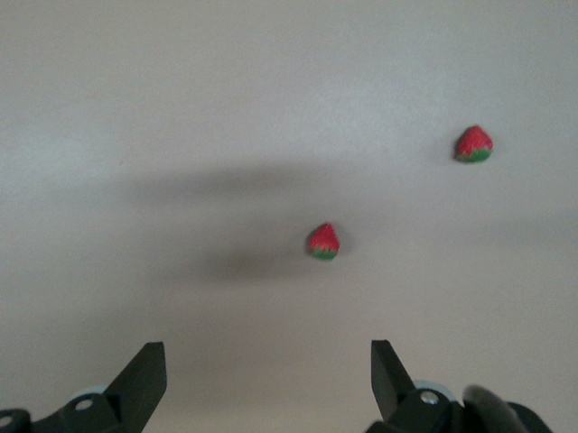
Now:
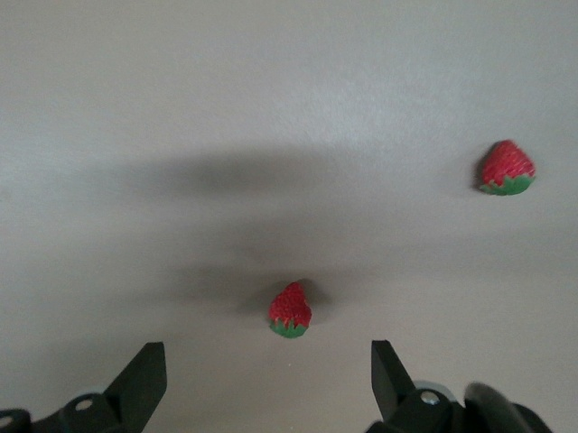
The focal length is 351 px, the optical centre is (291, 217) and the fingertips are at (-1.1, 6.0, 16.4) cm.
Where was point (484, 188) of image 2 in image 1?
[460, 158]
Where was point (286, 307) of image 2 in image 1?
[322, 236]
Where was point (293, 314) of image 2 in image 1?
[327, 240]
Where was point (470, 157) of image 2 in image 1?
[450, 137]
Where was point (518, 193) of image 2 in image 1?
[483, 161]
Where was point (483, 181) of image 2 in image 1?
[459, 153]
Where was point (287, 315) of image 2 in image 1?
[324, 241]
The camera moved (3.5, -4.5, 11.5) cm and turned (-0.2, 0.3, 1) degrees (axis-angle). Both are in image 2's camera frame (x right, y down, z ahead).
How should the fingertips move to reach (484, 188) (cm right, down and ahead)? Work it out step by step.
Match in image 1: (460, 158)
Lens distortion: small
Without the rotation = (460, 158) rotated by (0.2, -0.3, -1) degrees = (457, 154)
Parallax in y = 154 − 188 = -34 px
Pixels from centre = 154 − 217 = -63 px
Depth = (focal length × move down − pixels from centre × move ahead) ÷ parallax = (351 × (-4.5) − (-63) × 11.5) ÷ (-34) = (-1579.5 − (-724.5)) ÷ (-34) = -855 ÷ (-34) = 25.1 cm
Right of the camera = (x − centre x) × depth ÷ focal length = (484 − 291) × 25.1 ÷ 351 = 13.8 cm
Down from the camera = (y − centre y) × depth ÷ focal length = (188 − 217) × 25.1 ÷ 351 = -2.1 cm
From the fingertips = (right, down, depth) − fingertips = (13.8, -2.1, 25.1) − (-1.1, 6.0, 16.4) = (14.9, -8.1, 8.7) cm
Would the fingertips close on that exact spot? no
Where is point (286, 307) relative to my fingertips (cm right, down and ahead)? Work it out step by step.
Match in image 1: (322, 236)
Lens distortion: small
Without the rotation = (322, 236) rotated by (0.2, -0.3, -1) degrees = (320, 234)
Parallax in y = 234 − 307 = -73 px
Pixels from centre = 234 − 217 = 17 px
Depth = (focal length × move down − pixels from centre × move ahead) ÷ parallax = (351 × (-4.5) − 17 × 11.5) ÷ (-73) = (-1579.5 − 195.5) ÷ (-73) = -1775 ÷ (-73) = 24.3 cm
Right of the camera = (x − centre x) × depth ÷ focal length = (286 − 291) × 24.3 ÷ 351 = -0.3 cm
Down from the camera = (y − centre y) × depth ÷ focal length = (307 − 217) × 24.3 ÷ 351 = 6.2 cm
From the fingertips = (right, down, depth) − fingertips = (-0.3, 6.2, 24.3) − (-1.1, 6.0, 16.4) = (0.8, 0.2, 7.9) cm
Would the fingertips close on that exact spot? no
